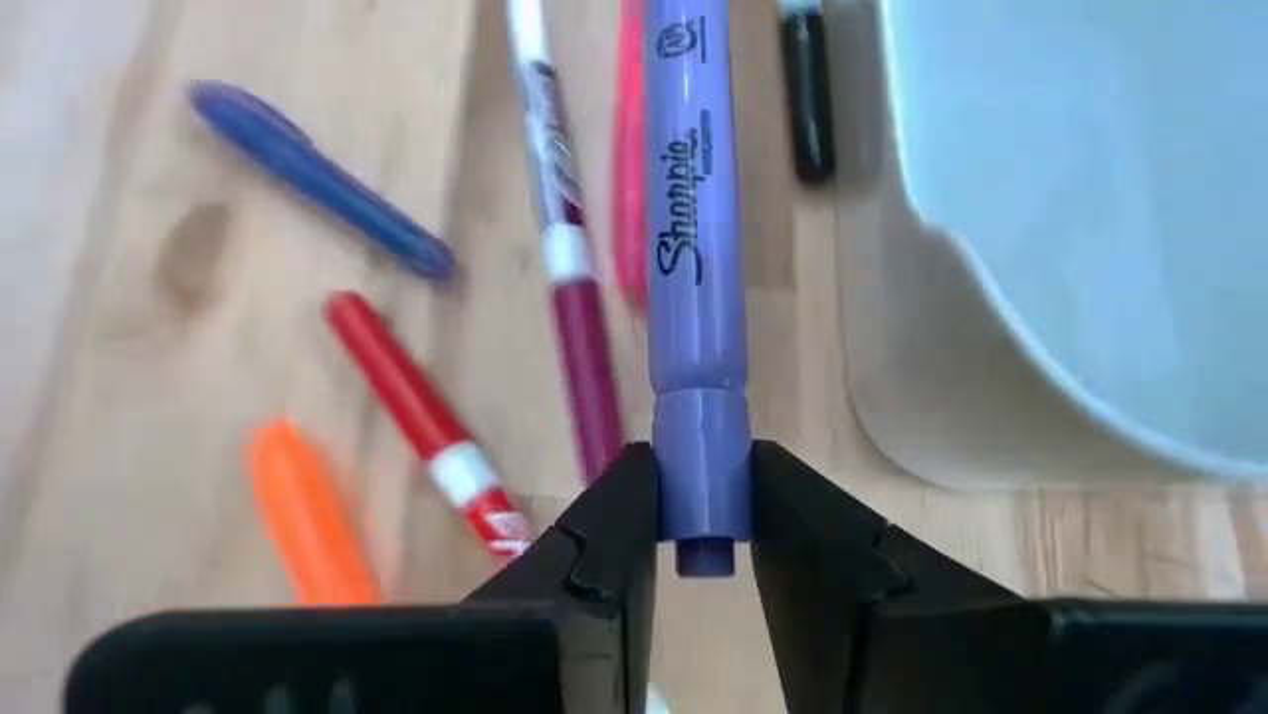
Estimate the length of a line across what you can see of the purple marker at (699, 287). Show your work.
True span ~ 1.5 cm
Edges: (650, 289), (741, 287)
Span in pixels = sqrt((741 - 650)**2 + (289 - 287)**2) = 91 px
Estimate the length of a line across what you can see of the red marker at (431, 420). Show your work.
True span ~ 1.1 cm
Edges: (406, 437), (449, 409)
Span in pixels = sqrt((449 - 406)**2 + (437 - 409)**2) = 51 px
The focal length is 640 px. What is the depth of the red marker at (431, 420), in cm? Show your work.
Depth = focal length * true span / span in pixels = 640 * 1.1 / 51 = 13.8 cm
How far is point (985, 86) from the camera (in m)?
0.16
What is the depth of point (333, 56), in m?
0.18
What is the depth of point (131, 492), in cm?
14.5
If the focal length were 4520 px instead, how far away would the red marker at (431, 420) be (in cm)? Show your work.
Depth = focal length * true span / span in pixels = 4520 * 1.1 / 51 = 97.5 cm
